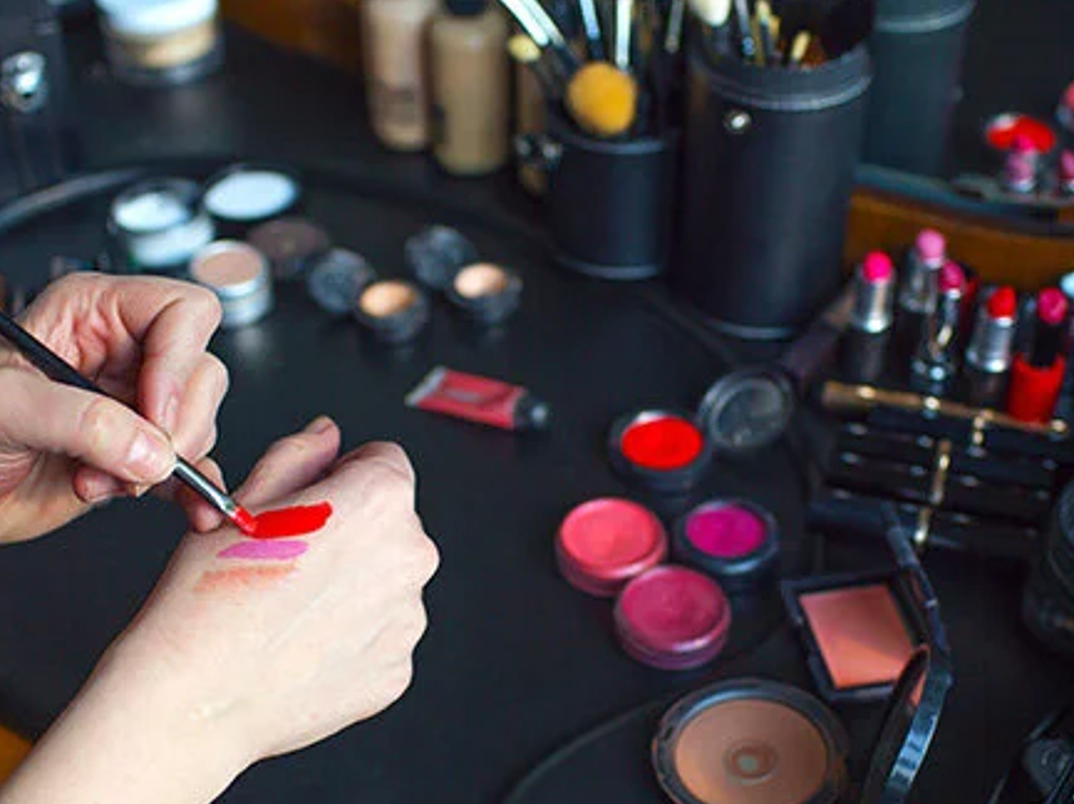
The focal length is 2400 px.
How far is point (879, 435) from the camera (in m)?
0.947
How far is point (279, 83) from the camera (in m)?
1.244
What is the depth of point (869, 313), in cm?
96.3
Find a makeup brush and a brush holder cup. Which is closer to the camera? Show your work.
Makeup brush: pixel (13, 333), depth ≈ 80.4 cm
Brush holder cup: pixel (767, 189), depth ≈ 98.4 cm
Compare the depths: 80.4 < 98.4
Closer: makeup brush
